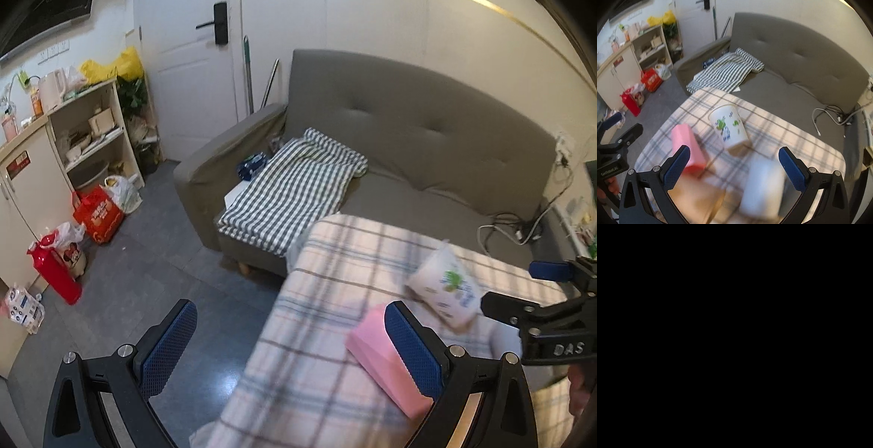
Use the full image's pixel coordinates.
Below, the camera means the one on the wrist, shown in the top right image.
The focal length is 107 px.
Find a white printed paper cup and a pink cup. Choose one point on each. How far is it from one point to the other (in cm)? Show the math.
White printed paper cup: pixel (729, 125), depth ≈ 19.4 cm
Pink cup: pixel (690, 143), depth ≈ 18.2 cm
Gap across the image ≈ 8.1 cm
Depth gap = 19.4 - 18.2 = 1.2 cm
Straight-line distance = √(gap across the image² + depth gap²) = √(8.1² + 1.2²) = 8.2 cm
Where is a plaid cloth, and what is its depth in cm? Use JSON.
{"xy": [769, 124], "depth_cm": 26.2}
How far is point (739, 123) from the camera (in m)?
0.20
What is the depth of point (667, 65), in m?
1.28
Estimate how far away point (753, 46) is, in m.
0.67
